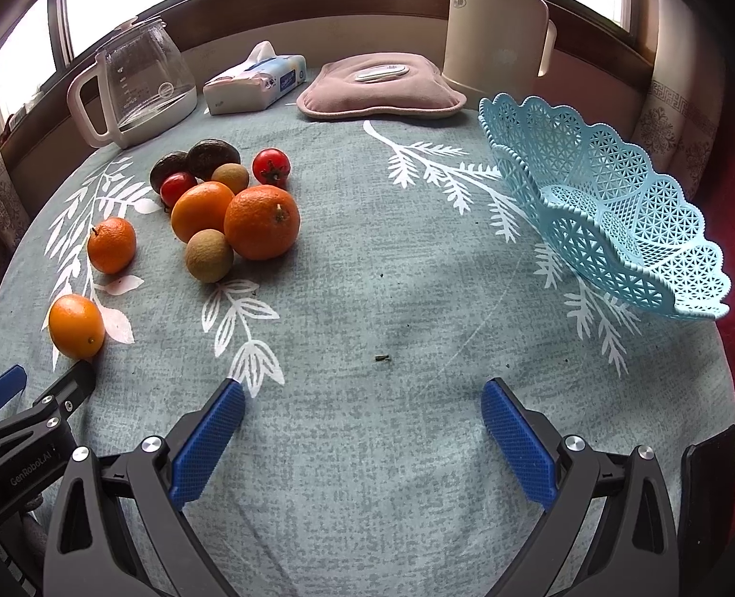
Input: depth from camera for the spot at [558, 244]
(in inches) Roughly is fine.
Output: around 5 inches
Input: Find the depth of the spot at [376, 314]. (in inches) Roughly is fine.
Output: around 5 inches
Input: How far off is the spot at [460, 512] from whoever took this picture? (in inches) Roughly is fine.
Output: around 3 inches
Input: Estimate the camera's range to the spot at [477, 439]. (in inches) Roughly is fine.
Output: around 4 inches
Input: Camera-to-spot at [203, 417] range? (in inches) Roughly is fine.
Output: around 3 inches
